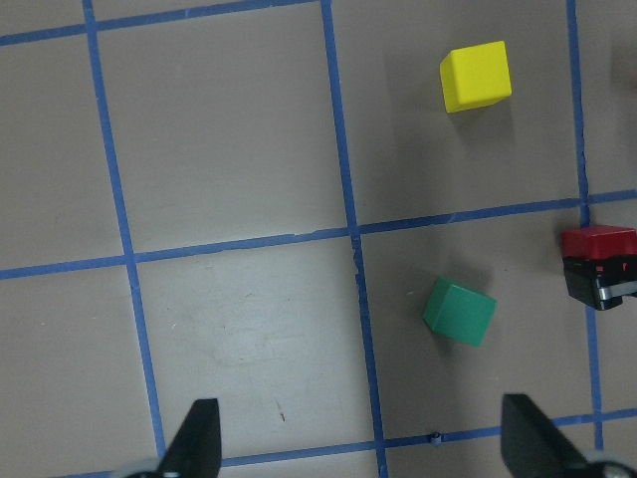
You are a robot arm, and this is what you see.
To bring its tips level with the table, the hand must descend 330 mm.
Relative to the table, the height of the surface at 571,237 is 17 mm.
